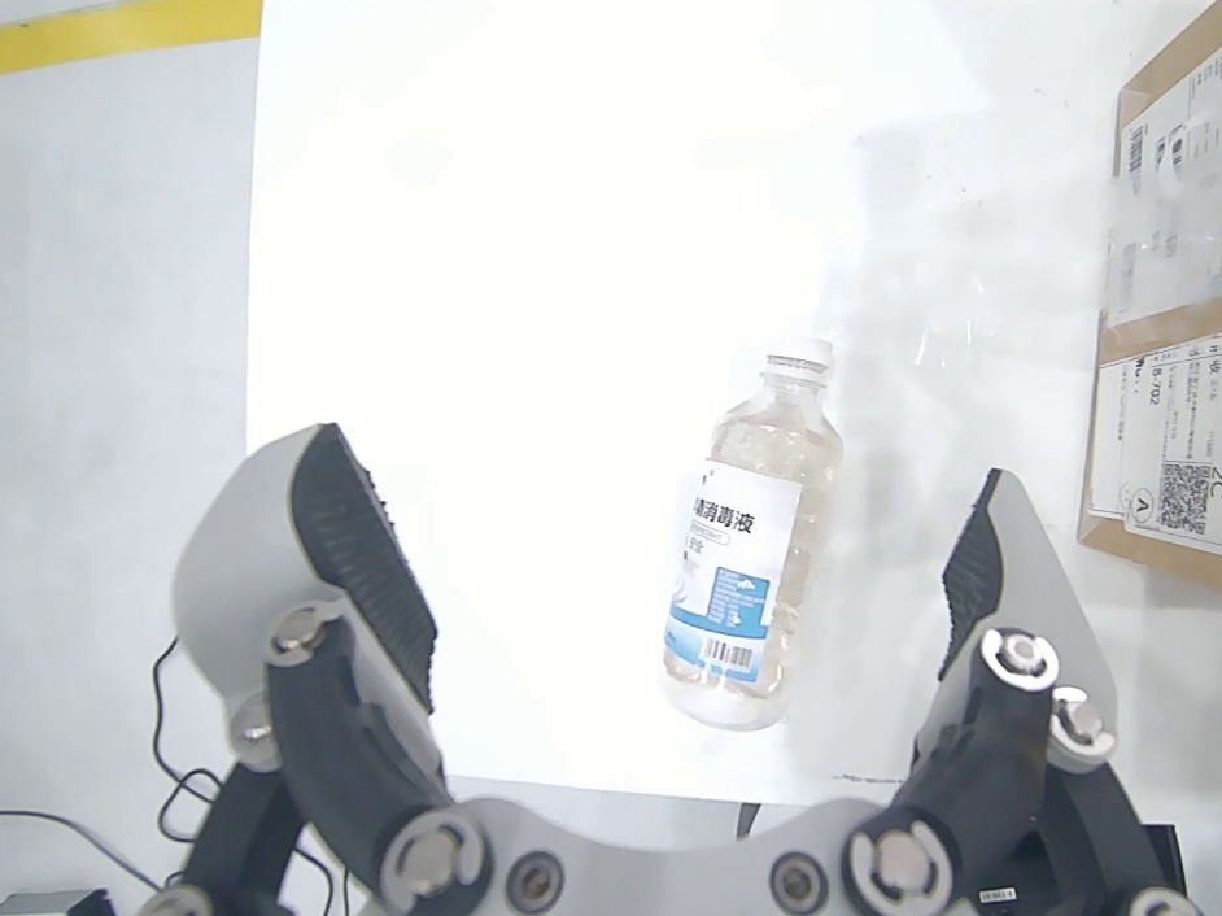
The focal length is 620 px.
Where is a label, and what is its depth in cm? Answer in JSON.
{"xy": [733, 552], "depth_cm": 26.8}
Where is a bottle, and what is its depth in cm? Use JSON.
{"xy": [775, 456], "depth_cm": 27.3}
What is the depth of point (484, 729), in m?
0.354
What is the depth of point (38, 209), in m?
1.032
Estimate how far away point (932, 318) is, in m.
0.325
